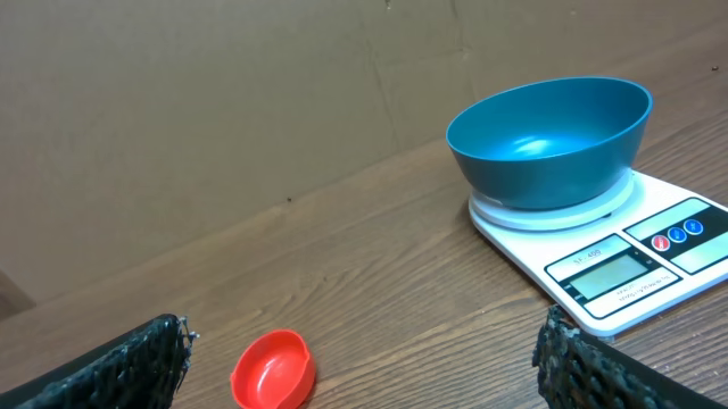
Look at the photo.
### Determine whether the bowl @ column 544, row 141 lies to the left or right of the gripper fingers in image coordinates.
right

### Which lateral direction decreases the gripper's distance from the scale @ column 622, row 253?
right

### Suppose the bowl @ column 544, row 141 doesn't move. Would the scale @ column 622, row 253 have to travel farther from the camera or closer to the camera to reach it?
farther

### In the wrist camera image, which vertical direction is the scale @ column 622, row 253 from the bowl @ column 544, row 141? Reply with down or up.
down

